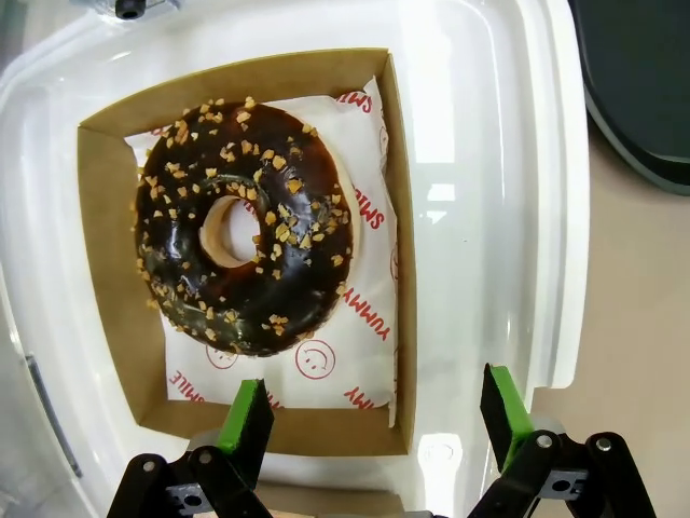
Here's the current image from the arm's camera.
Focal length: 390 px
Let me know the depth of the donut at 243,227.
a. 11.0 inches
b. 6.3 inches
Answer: b
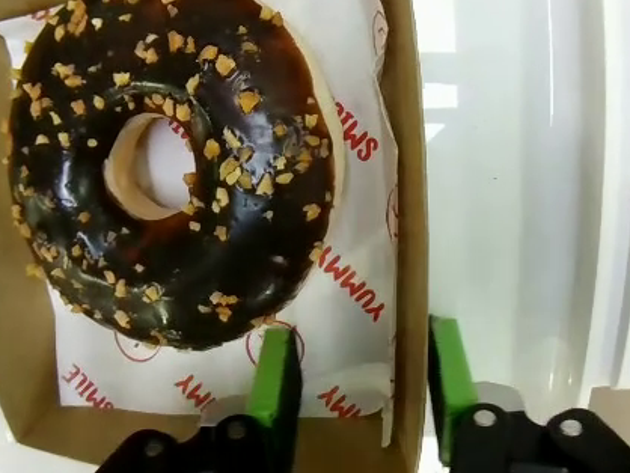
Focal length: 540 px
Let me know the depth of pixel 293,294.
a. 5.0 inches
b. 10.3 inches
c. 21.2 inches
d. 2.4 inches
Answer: a
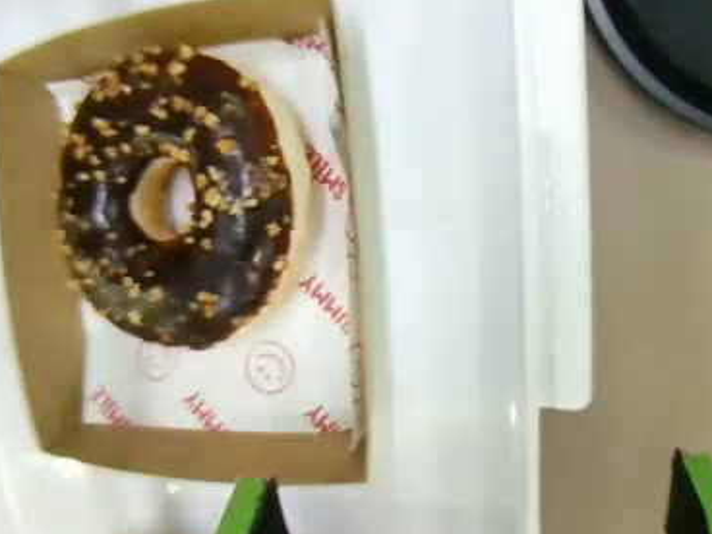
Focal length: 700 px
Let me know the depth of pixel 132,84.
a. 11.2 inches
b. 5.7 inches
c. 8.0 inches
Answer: c
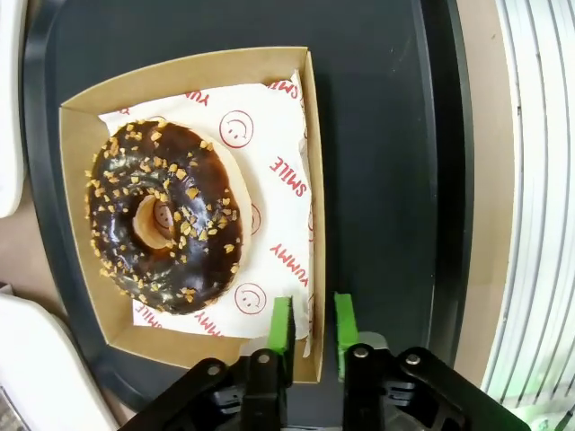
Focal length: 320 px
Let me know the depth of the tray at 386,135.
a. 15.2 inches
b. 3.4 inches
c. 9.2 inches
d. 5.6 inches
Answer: d
